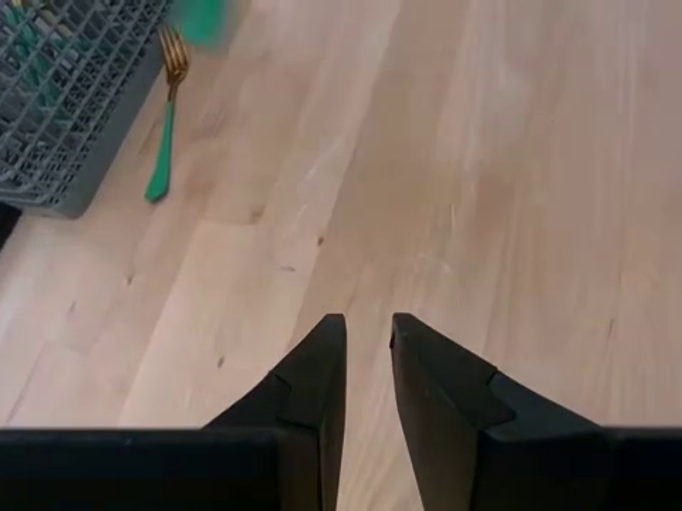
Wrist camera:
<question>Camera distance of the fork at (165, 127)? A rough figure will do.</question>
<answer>Around 36 centimeters</answer>
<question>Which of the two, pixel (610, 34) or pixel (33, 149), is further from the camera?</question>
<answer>Pixel (33, 149)</answer>
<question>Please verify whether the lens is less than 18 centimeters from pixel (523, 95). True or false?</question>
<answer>False</answer>
